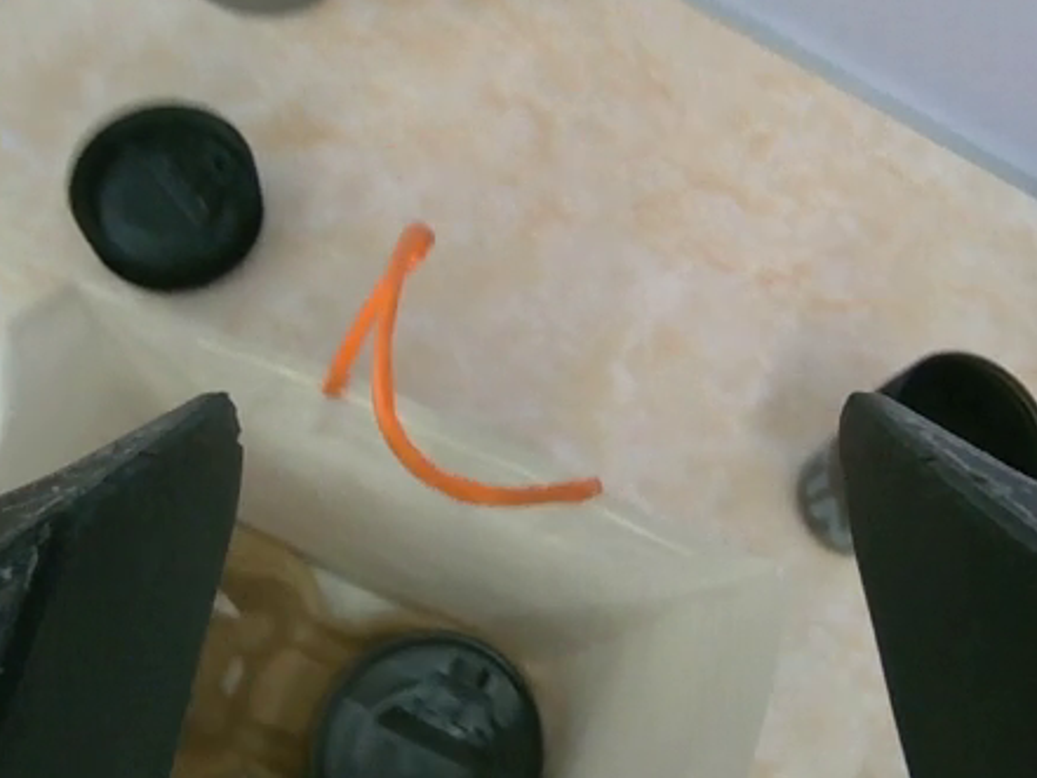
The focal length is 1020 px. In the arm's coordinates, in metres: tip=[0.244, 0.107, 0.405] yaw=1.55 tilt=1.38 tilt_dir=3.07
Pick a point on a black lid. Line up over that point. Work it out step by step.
Black lid: pixel (424, 743)
Spot straight below the gripper: (367, 664)
Offset right in the image ≈ 0.025 m
Offset up in the image ≈ -0.026 m
Image right, in the arm's axes = (cos(yaw), sin(yaw)) = (cos(1.55), sin(1.55)) = (0.021, 1.000)
Image up, in the arm's axes = (-sin(yaw), cos(yaw)) = (-1.000, 0.021)
Move = offset right · image right + offset up · image up = 0.025 · (0.021, 1.000) + (-0.026) · (-1.000, 0.021) = (0.027, 0.024) m
New position = tip + move = (0.244, 0.107) + (0.027, 0.024) = (0.271, 0.131) m
Distance to move = √(0.027² + 0.024²) = 0.036 m
Lined up to begin with (within 0.02 m)? 0.036 ≥ 0.02, so no
